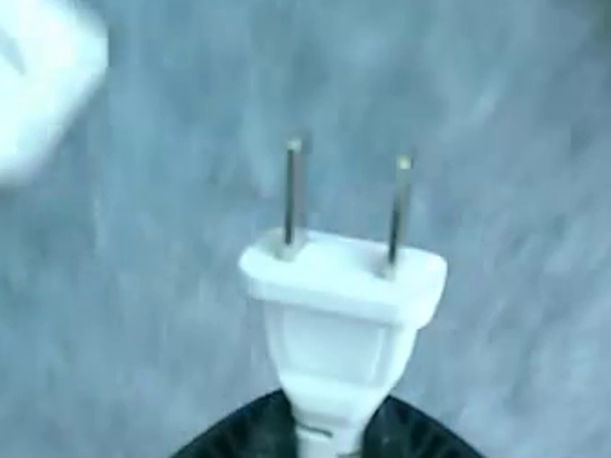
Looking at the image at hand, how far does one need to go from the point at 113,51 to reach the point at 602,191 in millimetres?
97

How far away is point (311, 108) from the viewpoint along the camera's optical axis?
0.16 metres

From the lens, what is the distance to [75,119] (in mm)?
159

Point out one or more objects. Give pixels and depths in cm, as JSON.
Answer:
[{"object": "two-prong plug", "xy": [340, 308], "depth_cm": 10.9}]

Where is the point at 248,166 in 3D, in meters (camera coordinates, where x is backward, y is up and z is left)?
(-0.159, 0.012, 0.011)

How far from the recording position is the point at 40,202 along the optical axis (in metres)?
0.16

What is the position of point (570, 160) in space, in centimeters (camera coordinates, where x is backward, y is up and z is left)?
(-15.8, 1.3, -5.2)

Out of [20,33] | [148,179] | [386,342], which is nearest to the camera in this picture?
[386,342]

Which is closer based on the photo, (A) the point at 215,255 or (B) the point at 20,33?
(B) the point at 20,33

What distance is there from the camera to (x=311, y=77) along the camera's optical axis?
156 millimetres

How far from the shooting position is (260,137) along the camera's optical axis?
0.519ft

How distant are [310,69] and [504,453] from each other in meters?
0.09

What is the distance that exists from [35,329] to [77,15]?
6.0cm

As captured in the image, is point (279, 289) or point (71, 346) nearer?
point (279, 289)

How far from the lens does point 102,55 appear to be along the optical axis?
0.16m

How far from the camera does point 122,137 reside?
0.16m

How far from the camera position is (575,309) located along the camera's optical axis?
0.16 m

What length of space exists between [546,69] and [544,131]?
0.038 feet
